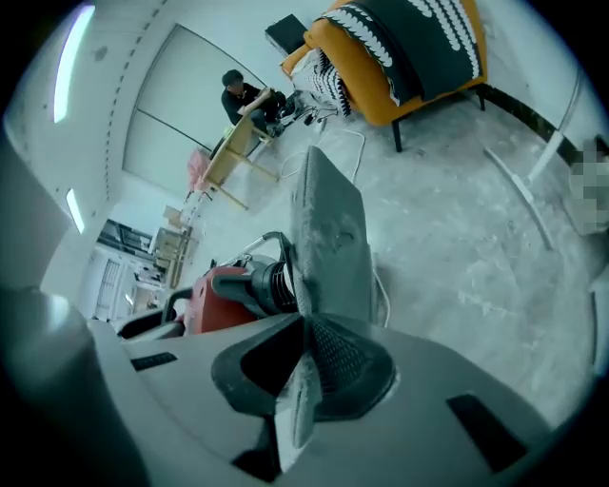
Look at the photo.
[request] Give a pixel on a ribbed black collar, and its distance along the optical axis in cm.
[reply] (277, 284), 14.4 cm
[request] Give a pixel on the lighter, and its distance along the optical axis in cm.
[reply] I can't tell, because I don't see any lighter.
